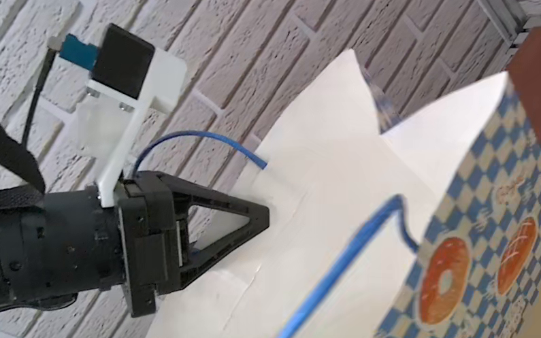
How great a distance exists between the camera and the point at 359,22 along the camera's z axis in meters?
0.69

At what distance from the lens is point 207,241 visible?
32.3 cm

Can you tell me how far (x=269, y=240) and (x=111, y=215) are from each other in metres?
0.10

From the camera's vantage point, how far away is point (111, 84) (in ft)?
1.03

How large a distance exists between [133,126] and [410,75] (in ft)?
1.74

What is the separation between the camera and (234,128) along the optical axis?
66.2cm

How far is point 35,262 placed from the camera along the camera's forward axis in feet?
0.92

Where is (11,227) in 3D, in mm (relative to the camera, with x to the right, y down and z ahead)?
(-140, 33, 280)

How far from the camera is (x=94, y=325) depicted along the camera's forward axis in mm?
645

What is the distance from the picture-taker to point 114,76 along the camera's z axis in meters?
0.31

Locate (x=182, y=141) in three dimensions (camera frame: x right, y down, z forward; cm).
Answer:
(-11.0, -2.9, 64.5)

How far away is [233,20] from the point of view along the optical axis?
2.108 ft

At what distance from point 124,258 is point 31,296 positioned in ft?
0.18

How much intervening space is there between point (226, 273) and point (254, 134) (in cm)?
36.3

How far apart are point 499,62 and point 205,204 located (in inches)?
23.69

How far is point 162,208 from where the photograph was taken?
292mm

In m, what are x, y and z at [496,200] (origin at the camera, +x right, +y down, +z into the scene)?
(0.136, 0.017, 0.257)

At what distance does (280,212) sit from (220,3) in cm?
37.9
